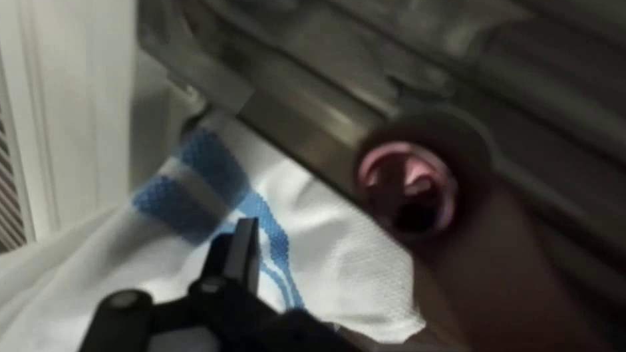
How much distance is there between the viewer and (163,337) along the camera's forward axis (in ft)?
0.347

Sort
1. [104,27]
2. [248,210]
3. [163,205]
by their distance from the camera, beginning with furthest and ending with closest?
[248,210]
[163,205]
[104,27]

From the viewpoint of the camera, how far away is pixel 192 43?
109 mm

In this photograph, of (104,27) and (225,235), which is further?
(225,235)

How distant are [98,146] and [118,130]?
14mm

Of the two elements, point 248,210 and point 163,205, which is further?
point 248,210

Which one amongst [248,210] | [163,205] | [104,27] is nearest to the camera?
[104,27]

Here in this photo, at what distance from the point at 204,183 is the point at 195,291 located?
0.032 m

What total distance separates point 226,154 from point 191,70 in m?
0.027

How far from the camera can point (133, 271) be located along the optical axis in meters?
0.133

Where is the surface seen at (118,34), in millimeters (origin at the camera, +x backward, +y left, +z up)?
(-107, 43, 31)

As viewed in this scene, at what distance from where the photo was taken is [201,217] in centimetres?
13.7

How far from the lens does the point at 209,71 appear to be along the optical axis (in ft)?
0.362

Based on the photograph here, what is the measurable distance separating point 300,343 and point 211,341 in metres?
0.033

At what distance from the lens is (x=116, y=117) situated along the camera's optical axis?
12.0 centimetres

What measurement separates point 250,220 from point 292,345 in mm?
64

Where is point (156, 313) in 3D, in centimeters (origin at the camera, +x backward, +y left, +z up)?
(-10.6, 3.4, -3.0)

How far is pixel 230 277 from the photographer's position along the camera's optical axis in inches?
4.61

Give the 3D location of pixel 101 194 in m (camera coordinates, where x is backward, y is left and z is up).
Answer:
(-0.143, 0.063, -0.006)

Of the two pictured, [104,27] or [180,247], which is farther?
[180,247]

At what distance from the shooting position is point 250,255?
13.2cm

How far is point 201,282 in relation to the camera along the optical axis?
113 millimetres

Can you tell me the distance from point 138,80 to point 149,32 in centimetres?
1.2
